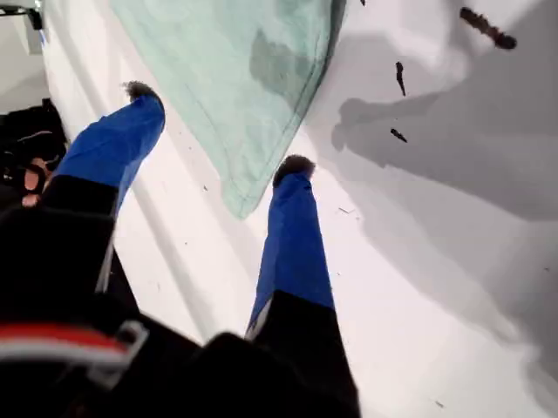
- Range to the spot at pixel (343, 108)?
- I'd estimate 14.8 cm.
- How far is the spot at pixel (324, 70) from me, looking through this camera?
- I'd say 14.8 cm.
- How much is the distance from the spot at pixel (324, 70) to the spot at pixel (343, 108)?
- 1.5 cm
